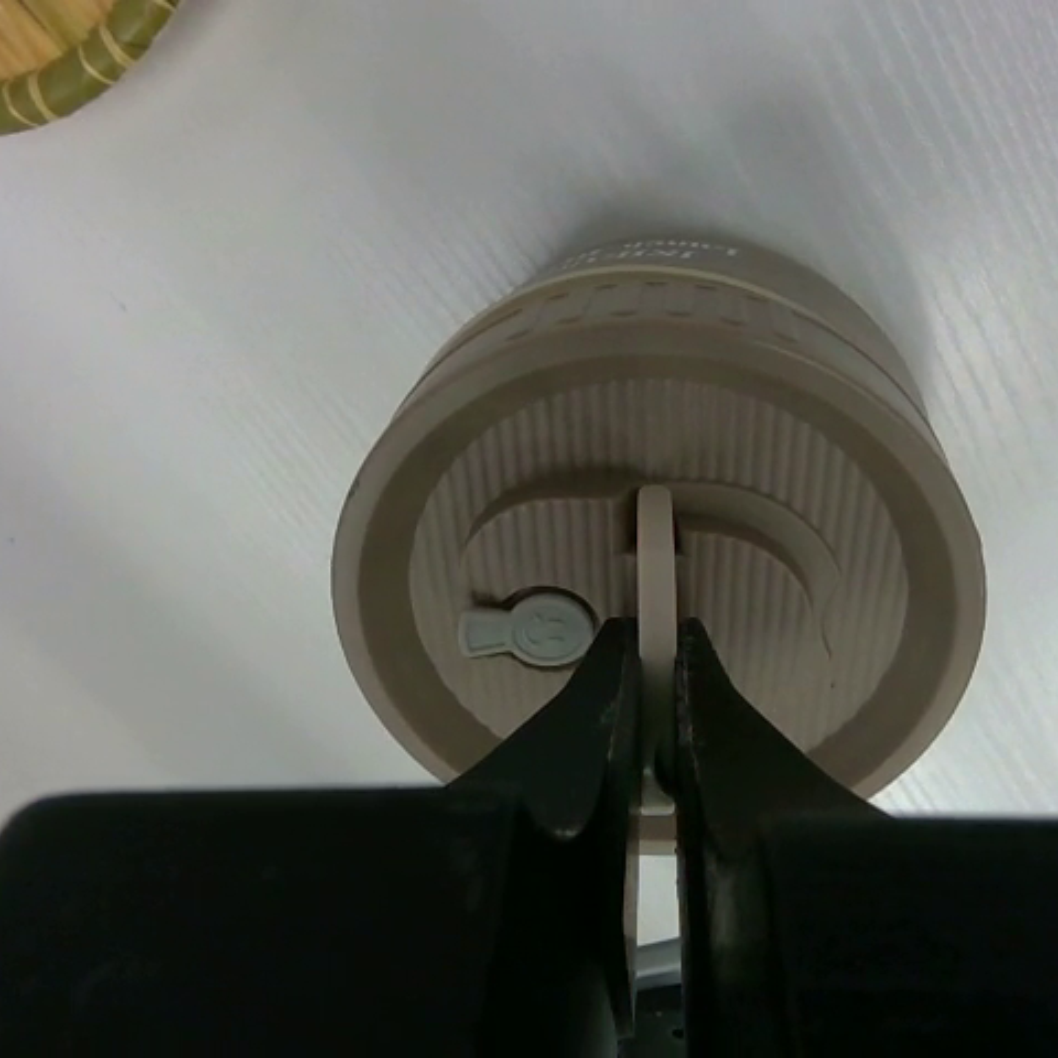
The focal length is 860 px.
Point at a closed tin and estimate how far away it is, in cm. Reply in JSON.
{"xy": [814, 452], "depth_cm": 13.0}
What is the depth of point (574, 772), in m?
0.083
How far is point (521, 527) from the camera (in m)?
0.142
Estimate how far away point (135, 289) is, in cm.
21.9
